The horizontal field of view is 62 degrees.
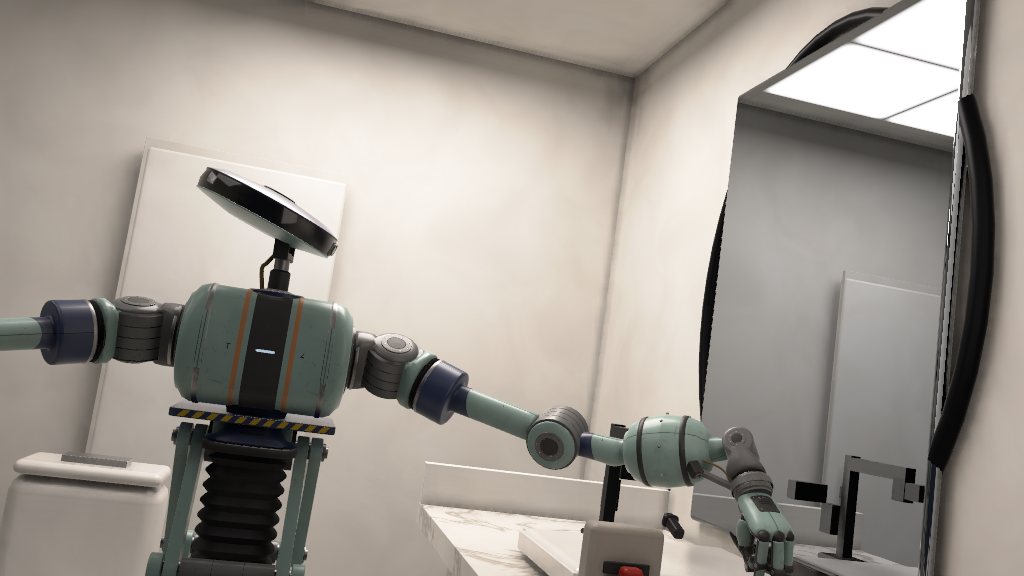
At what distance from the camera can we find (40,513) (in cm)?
240.4

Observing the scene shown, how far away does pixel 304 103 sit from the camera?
10.822ft

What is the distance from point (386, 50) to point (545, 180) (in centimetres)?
82.3

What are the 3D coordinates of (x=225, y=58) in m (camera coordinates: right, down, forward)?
(-1.092, -0.875, 3.239)

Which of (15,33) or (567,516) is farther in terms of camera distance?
(15,33)

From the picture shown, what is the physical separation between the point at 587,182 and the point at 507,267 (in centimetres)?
50.3

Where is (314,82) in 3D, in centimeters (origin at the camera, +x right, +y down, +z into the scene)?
(-77.0, -80.1, 331.4)

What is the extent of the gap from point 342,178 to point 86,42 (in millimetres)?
1046

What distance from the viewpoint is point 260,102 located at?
3.258 meters

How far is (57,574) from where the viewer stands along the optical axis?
2.402 metres

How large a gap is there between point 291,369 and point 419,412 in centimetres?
24.3

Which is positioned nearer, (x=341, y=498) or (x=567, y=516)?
(x=567, y=516)

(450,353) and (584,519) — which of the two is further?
(450,353)

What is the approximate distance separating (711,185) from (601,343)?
38.86 inches

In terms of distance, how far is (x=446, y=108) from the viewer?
343.5 cm

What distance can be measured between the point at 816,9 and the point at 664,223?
3.193 ft

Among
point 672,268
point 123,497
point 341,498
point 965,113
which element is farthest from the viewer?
point 341,498

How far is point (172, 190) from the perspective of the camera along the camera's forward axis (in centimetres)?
307.2

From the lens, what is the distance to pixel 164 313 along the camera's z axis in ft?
4.875

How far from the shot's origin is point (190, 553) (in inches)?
64.40

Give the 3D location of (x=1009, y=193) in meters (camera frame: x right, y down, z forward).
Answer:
(0.904, -0.172, 1.544)

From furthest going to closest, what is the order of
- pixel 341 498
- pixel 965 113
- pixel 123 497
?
1. pixel 341 498
2. pixel 123 497
3. pixel 965 113

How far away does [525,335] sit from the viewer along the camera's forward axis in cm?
344.2
